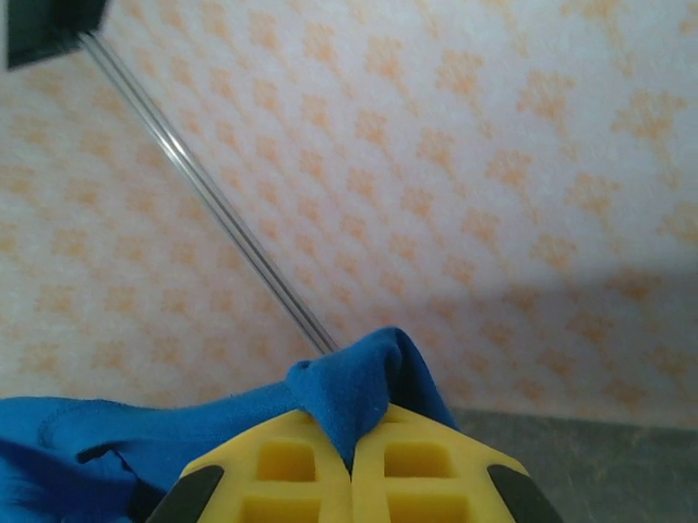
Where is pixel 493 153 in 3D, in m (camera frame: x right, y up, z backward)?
(0.164, 0.123, -0.497)

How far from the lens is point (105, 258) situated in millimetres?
736

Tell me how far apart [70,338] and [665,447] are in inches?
34.45

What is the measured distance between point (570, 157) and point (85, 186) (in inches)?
29.77

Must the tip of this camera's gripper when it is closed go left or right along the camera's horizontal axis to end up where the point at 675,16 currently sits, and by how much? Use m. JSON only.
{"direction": "right", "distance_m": 0.260}

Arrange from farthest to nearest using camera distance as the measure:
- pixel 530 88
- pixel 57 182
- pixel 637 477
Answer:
pixel 57 182 > pixel 637 477 > pixel 530 88

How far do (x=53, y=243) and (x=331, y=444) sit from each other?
31.20 inches

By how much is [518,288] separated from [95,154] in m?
0.749

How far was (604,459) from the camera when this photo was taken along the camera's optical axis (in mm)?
572

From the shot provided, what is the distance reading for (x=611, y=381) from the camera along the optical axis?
594mm

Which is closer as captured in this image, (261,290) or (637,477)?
(637,477)

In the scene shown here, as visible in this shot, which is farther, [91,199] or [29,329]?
[91,199]

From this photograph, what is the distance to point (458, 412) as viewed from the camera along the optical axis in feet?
2.638

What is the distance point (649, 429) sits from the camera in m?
0.570

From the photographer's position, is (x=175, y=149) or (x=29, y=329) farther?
(x=175, y=149)

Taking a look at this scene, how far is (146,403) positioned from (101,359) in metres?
0.108

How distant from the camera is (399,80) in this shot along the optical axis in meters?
0.508

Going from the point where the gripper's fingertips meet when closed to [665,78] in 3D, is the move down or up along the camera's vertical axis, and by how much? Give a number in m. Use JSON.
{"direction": "up", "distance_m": 0.191}

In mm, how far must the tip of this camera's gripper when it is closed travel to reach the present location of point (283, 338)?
864

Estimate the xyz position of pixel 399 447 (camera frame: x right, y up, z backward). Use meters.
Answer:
(0.008, -0.031, -0.070)

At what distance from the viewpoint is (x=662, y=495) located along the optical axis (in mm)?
500

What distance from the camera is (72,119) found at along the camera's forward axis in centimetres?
74.7

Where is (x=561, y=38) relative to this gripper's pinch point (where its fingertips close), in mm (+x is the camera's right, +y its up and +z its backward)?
(193, 239, -299)

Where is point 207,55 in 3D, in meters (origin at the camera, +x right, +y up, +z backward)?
(-0.227, 0.317, -0.660)

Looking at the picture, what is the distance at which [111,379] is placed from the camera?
707 mm

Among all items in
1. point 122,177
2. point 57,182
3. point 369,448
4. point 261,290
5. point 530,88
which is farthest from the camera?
point 261,290
